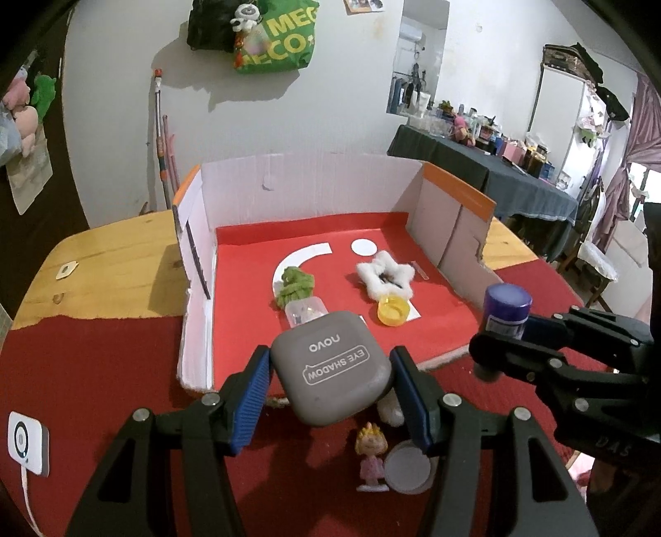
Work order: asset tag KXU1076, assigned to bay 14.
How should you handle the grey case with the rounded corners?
Grip it gently by its sides

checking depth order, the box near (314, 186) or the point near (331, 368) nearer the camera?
the point near (331, 368)

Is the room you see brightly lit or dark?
Brightly lit

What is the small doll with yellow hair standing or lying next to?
A round, whitish disc-like object

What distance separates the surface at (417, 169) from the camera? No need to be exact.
approx. 293 millimeters

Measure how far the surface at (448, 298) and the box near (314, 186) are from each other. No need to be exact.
approx. 199 millimeters

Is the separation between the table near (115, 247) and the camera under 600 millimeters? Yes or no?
yes

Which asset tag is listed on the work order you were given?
The asset tag listed is KXU1076.

